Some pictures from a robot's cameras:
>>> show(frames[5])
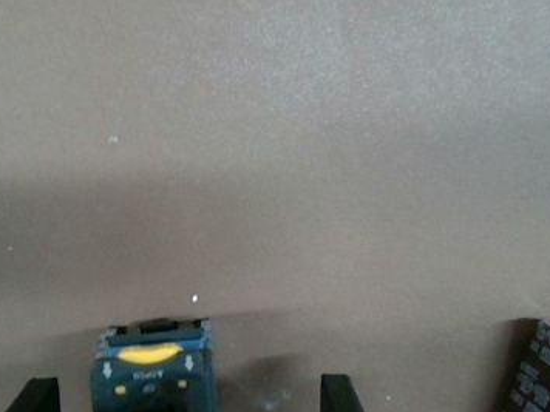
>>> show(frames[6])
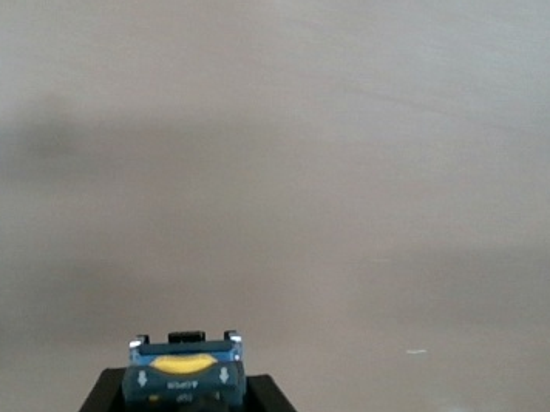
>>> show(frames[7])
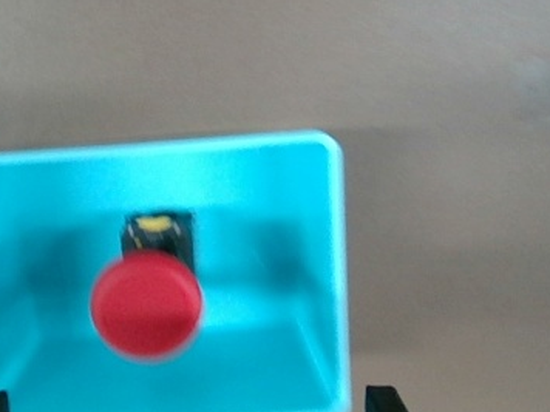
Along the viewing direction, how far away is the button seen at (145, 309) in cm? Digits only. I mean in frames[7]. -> 20.3
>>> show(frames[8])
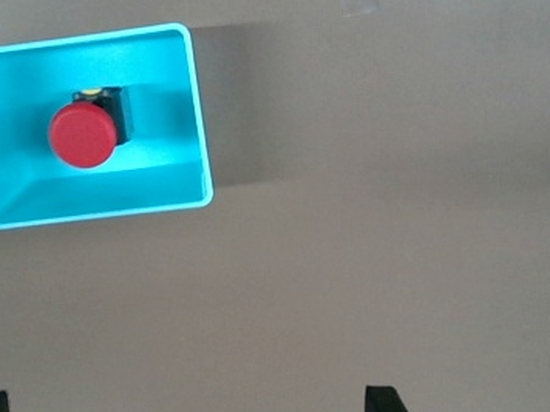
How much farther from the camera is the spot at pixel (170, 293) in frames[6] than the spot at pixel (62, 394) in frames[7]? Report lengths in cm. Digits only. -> 5.5
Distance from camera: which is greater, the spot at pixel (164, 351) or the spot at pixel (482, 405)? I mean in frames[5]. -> spot at pixel (482, 405)
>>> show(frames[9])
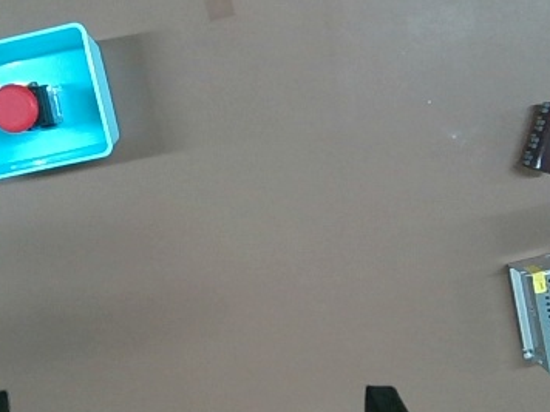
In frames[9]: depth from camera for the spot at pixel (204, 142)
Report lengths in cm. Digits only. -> 54.5
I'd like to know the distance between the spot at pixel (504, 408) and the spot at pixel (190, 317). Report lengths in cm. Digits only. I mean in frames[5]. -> 10.0
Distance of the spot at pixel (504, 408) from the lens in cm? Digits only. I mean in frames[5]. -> 19.1
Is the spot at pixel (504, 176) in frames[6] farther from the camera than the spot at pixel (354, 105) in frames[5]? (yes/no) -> yes
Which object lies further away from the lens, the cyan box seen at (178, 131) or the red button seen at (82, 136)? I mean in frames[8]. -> cyan box
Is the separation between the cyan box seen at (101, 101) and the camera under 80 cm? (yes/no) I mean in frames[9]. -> yes
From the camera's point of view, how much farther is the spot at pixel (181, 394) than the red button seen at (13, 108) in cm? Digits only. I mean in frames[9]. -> 13.3
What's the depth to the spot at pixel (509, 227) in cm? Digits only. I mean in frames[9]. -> 57.8
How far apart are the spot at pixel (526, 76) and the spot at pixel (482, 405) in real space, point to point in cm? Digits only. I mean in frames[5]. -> 10.0
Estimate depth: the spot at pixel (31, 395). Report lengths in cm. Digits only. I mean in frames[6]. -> 31.0
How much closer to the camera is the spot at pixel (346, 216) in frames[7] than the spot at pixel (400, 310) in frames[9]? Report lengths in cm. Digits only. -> 30.0
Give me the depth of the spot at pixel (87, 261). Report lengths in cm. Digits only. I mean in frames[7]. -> 27.7
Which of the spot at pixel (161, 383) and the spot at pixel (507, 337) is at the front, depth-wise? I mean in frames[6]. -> spot at pixel (161, 383)
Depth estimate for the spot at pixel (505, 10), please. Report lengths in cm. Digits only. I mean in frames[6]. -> 27.4
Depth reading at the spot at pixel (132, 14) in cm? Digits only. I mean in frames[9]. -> 52.1
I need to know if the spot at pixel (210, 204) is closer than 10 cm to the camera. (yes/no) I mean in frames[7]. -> no
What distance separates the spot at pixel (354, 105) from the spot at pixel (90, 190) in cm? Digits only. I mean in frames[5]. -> 7.9
